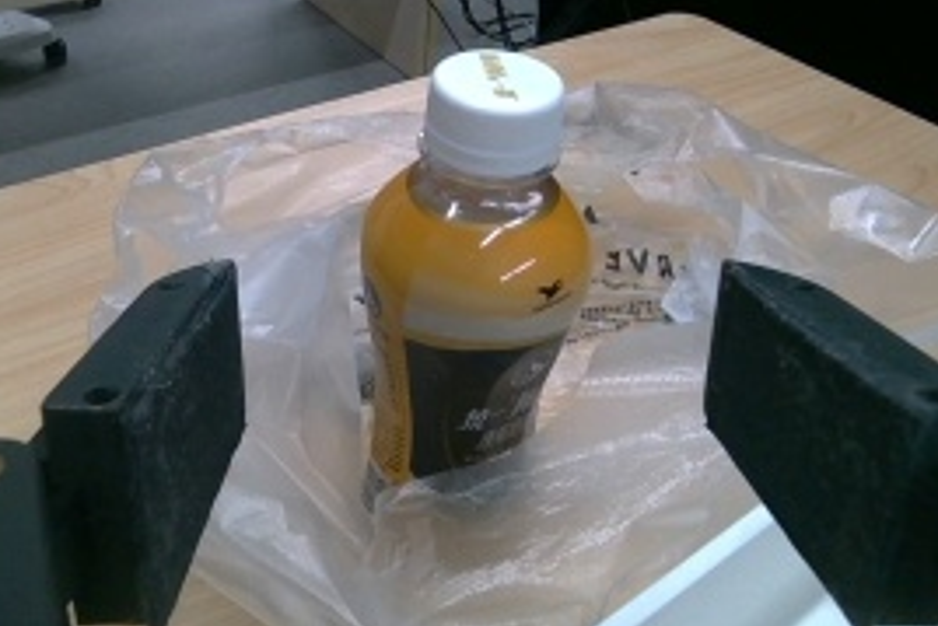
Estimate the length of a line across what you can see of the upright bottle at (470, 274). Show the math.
Physical span ≈ 5.4 cm
Edge pixels: (361, 278), (589, 270)
Span in the image = √((589 − 361)² + (278 − 270)²) = 228 px
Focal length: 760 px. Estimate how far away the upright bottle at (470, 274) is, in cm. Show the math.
Distance = focal length × physical span / span in the image = 760 × 5.4 / 228 = 18.0 cm
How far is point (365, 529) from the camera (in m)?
0.187
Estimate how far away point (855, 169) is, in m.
0.463
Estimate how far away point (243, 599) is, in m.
0.171
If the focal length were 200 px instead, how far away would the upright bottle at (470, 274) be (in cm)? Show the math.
Distance = focal length × physical span / span in the image = 200 × 5.4 / 228 = 4.7 cm
